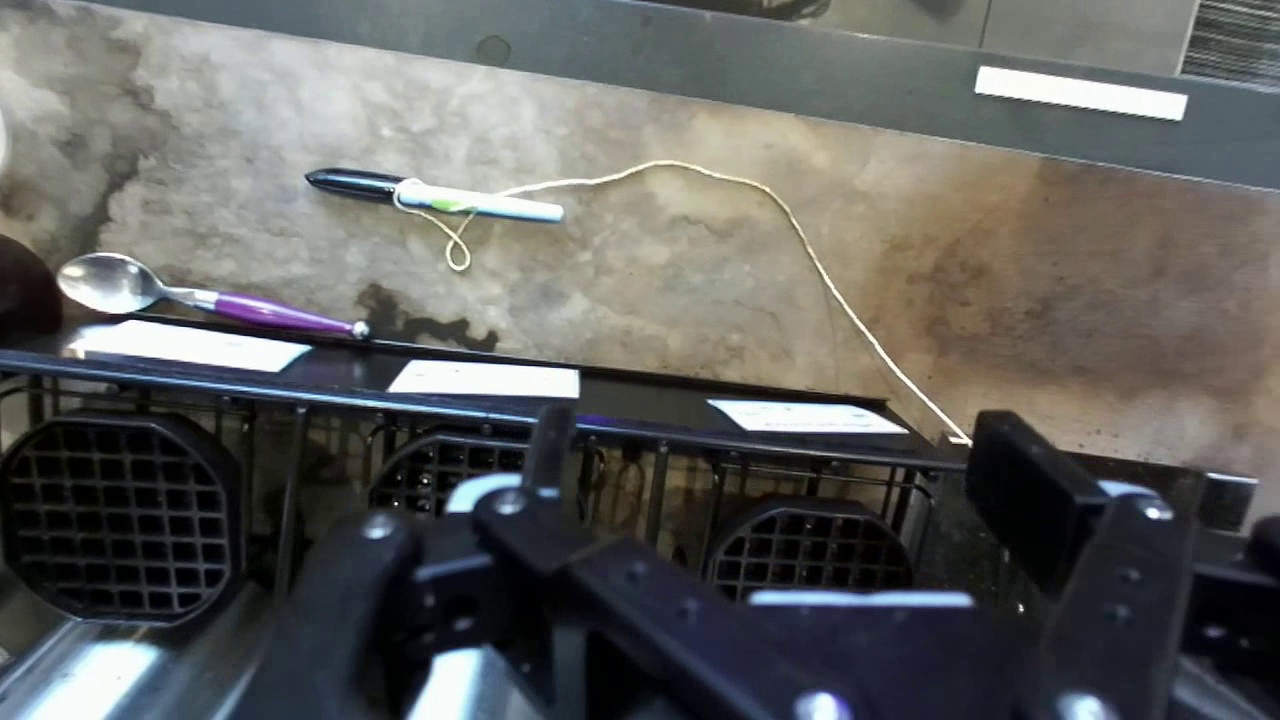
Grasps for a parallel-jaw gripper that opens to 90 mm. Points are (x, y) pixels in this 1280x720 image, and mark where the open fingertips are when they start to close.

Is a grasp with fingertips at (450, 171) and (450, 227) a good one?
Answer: Yes

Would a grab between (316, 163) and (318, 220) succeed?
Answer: No

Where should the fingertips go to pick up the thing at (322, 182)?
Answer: [[437, 231], [441, 159]]

